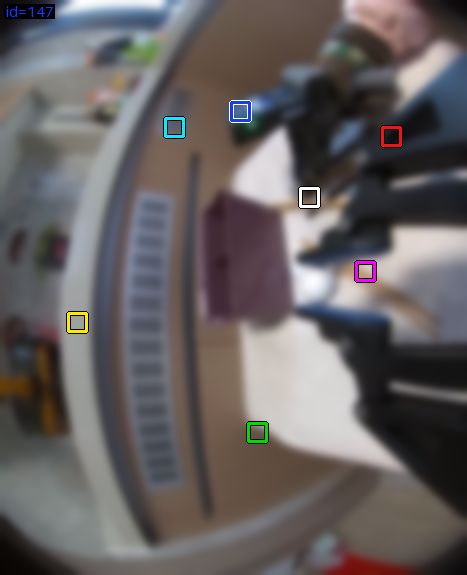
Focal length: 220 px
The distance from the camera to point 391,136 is 44 millimeters.
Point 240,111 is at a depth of 177 millimeters.
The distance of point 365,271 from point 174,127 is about 559 millimeters.
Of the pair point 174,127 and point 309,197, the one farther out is point 174,127.
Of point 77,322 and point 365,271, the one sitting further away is point 77,322.
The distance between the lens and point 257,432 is 406 millimeters.
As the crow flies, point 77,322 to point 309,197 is 395 millimeters.
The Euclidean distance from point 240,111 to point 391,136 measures 196 millimeters.
